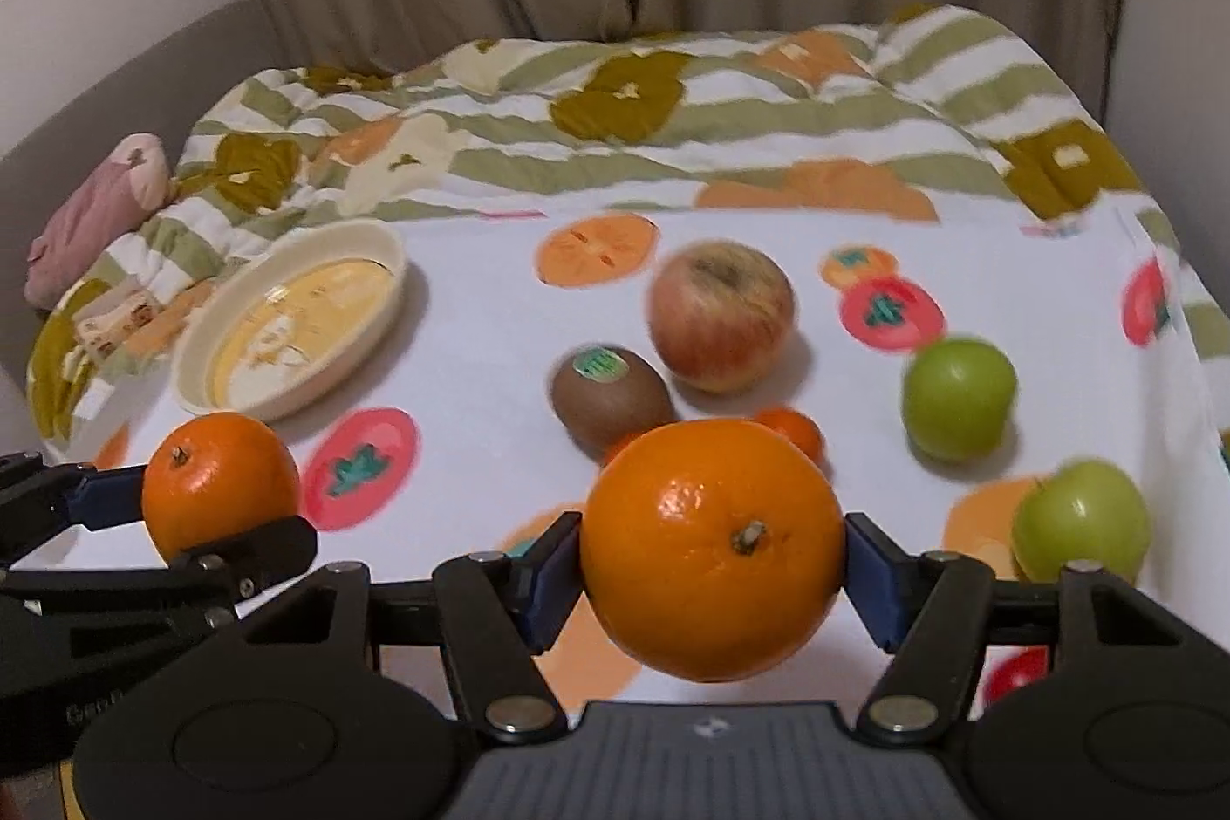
### What's the distance between the red apple at [720, 297] and the striped quilt at [927, 115]?
A: 48 cm
B: 134 cm
C: 95 cm
D: 67 cm
D

### For the red apple at [720, 297], is its width over 10 cm?
A: No
B: Yes
A

### Tell me: the striped quilt at [927, 115] or the red apple at [720, 297], which is nearer the camera?
A: the striped quilt
B: the red apple
B

